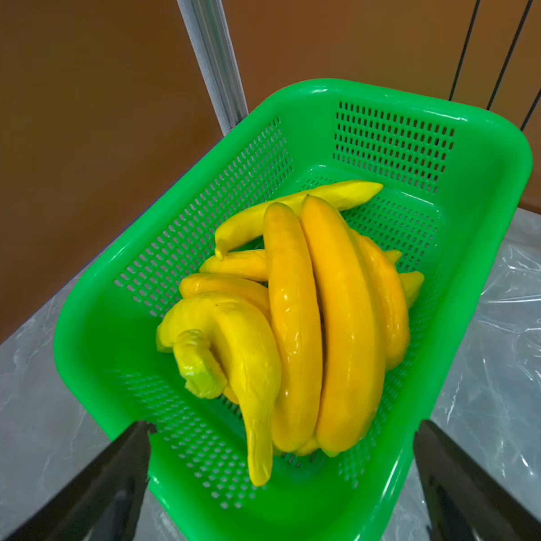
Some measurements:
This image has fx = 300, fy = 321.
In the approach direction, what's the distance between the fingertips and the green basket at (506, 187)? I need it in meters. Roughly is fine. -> 0.17 meters
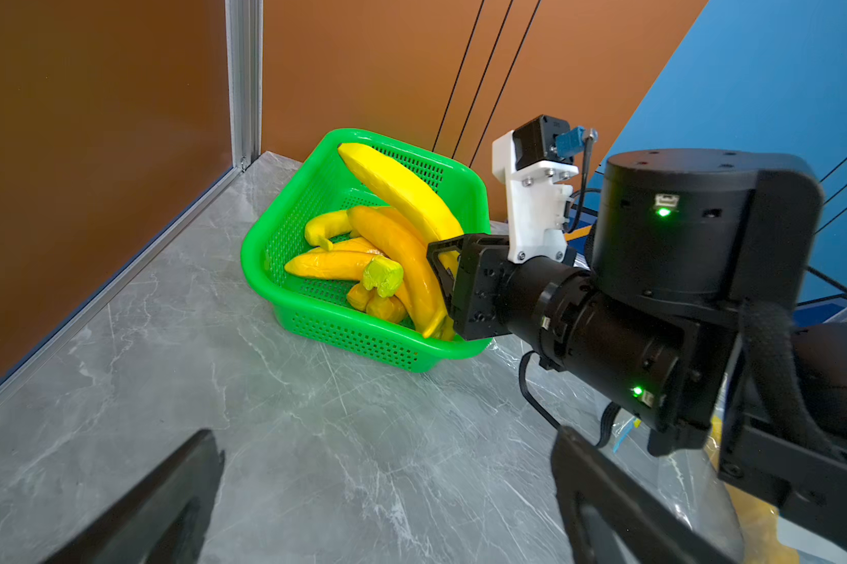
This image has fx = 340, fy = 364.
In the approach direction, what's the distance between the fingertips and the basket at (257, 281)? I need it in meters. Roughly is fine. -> 0.20 meters
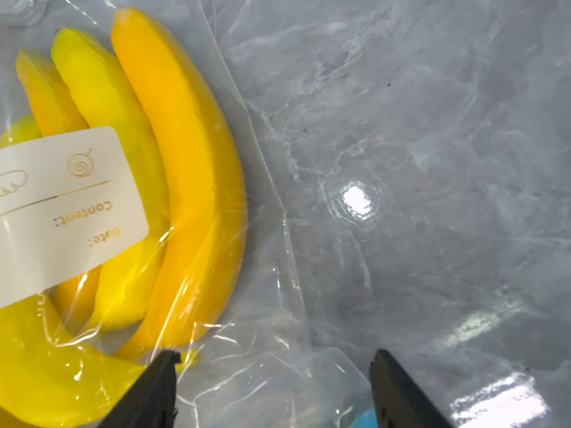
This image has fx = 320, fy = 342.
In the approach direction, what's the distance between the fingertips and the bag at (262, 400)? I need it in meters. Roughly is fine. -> 0.03 meters
